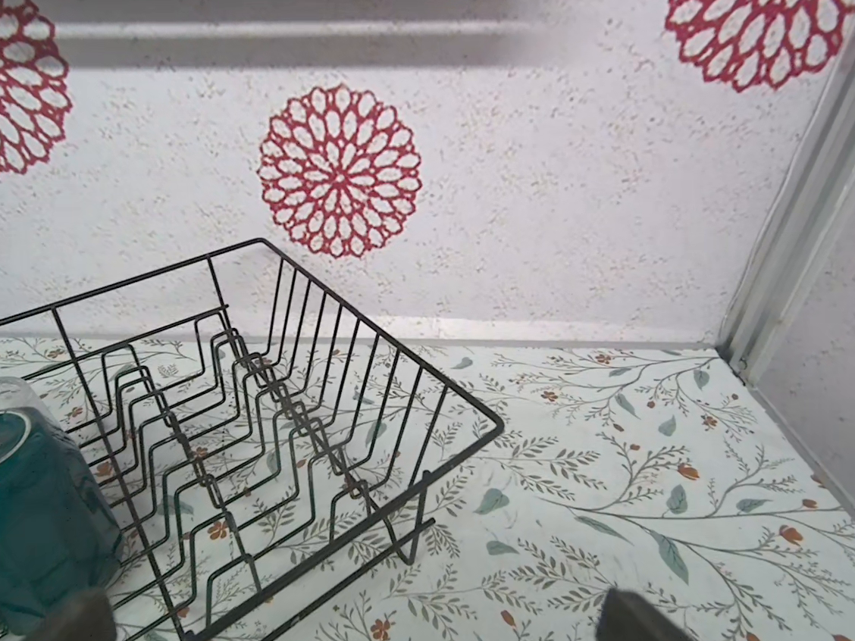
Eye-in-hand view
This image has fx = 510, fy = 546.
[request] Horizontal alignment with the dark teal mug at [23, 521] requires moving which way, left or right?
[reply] Left
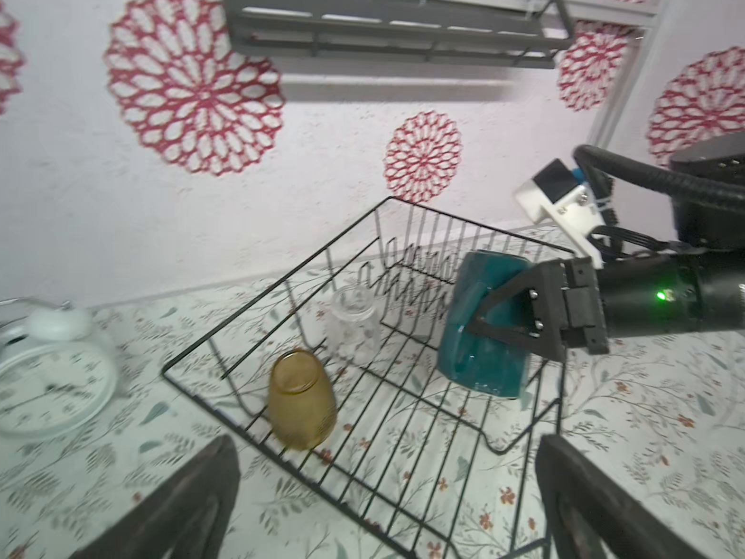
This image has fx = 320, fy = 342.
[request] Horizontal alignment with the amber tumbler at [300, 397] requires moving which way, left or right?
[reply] Left
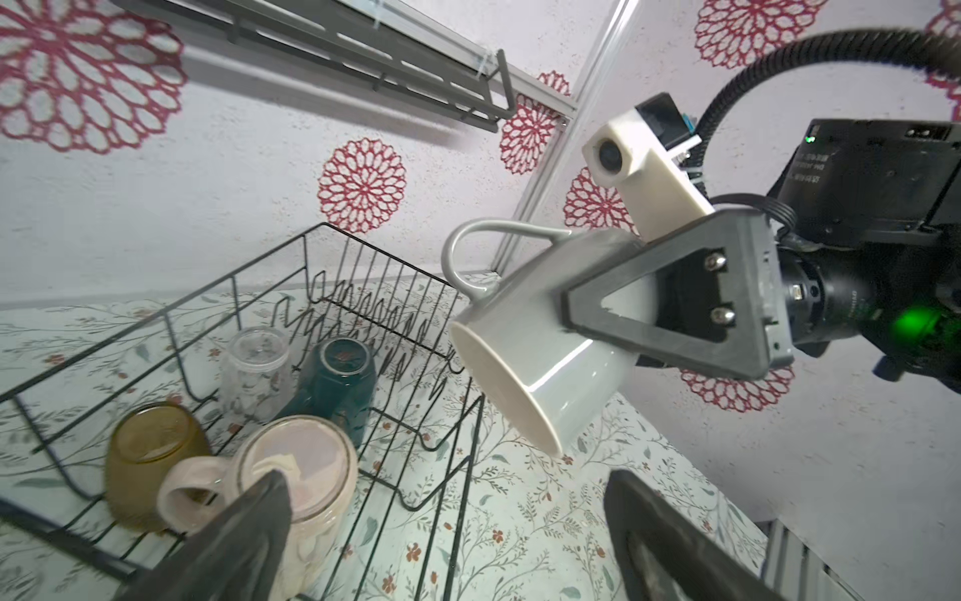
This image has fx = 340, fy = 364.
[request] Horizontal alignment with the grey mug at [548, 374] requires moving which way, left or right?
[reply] Right
